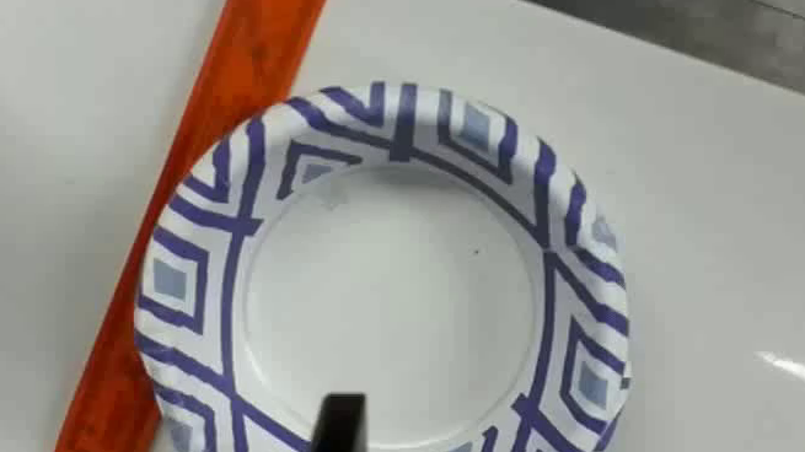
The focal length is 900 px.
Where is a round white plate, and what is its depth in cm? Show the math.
Pixel: (382, 259)
Opposite edges: (153, 234), (627, 391)
Size in the image = sqrt((627 - 153)^2 + (391 - 234)^2) = 499 px
Actual size ≈ 15.8 cm
Distance from the camera = focal length * actual size / size in the image = 900 * 15.8 / 499 = 28.5 cm
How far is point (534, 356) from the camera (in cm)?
31.0
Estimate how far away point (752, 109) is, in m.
0.301
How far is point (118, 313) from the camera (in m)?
0.302
